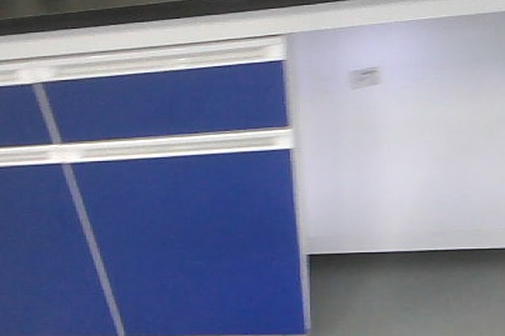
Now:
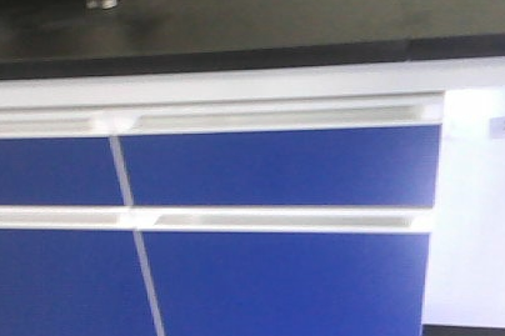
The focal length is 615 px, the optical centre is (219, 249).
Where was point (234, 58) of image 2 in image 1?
[124, 13]
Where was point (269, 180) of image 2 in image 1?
[163, 113]
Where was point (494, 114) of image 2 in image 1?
[350, 66]
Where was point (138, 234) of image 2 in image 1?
[66, 167]
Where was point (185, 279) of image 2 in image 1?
[106, 205]
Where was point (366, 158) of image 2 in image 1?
[234, 90]
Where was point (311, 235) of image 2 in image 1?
[202, 158]
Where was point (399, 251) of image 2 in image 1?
[268, 166]
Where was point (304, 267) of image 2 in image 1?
[199, 186]
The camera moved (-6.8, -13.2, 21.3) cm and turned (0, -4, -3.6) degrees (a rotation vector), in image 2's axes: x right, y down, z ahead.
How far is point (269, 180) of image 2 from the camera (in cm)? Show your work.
Match in image 1: (163, 113)
Lens distortion: small
Without the rotation = (163, 113) rotated by (0, 4, 3.6) degrees = (215, 112)
Shift in y = 112 - 180 = -68 px
Pixels from centre = 112 - 249 = -137 px
Depth = (focal length * move down - pixels from centre * move ahead) / shift = (615 * (-13.2) - (-137) * 21.3) / (-68) = (-8118 - (-2918.1)) / (-68) = -5199.9 / (-68) = 76.5 cm
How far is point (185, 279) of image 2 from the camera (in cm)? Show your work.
Match in image 1: (106, 205)
Lens distortion: small
Without the rotation = (106, 205) rotated by (0, 4, 3.6) degrees = (153, 200)
Shift in y = 200 - 279 = -79 px
Pixels from centre = 200 - 249 = -49 px
Depth = (focal length * move down - pixels from centre * move ahead) / shift = (615 * (-13.2) - (-49) * 21.3) / (-79) = (-8118 - (-1043.7)) / (-79) = -7074.3 / (-79) = 89.5 cm
